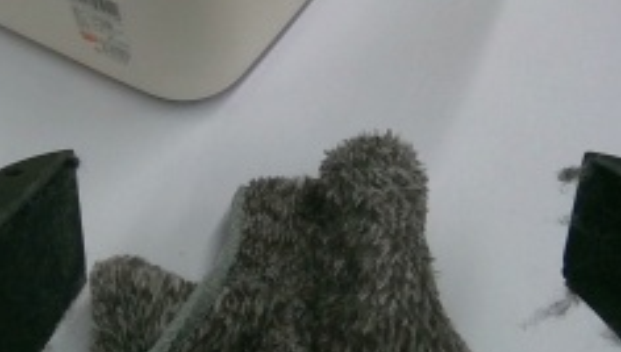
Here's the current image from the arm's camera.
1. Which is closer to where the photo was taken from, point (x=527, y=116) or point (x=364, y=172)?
point (x=364, y=172)
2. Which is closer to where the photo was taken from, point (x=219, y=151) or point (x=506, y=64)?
point (x=219, y=151)
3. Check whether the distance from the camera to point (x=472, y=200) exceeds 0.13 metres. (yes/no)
yes
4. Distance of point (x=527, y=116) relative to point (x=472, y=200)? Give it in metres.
about 0.059 metres
